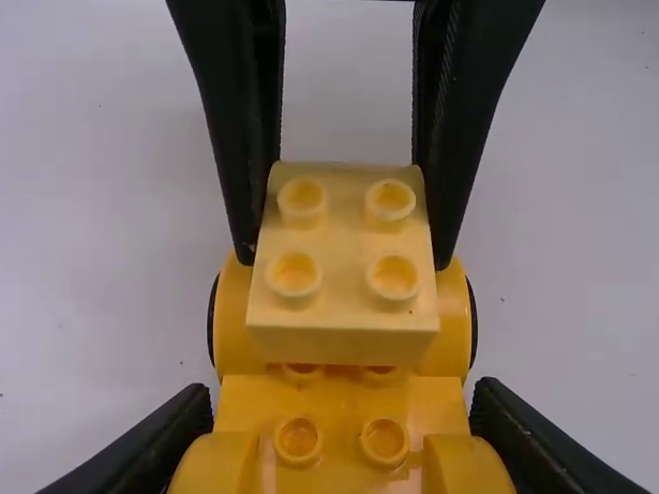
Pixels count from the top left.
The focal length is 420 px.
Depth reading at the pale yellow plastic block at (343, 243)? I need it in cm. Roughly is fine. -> Around 8 centimeters.
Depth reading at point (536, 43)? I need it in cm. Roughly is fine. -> Around 24 centimeters.
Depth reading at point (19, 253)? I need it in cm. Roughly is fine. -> Around 14 centimeters.
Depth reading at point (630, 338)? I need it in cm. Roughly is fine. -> Around 12 centimeters.
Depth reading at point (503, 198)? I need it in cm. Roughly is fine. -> Around 16 centimeters.
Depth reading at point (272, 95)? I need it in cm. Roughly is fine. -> Around 10 centimeters.
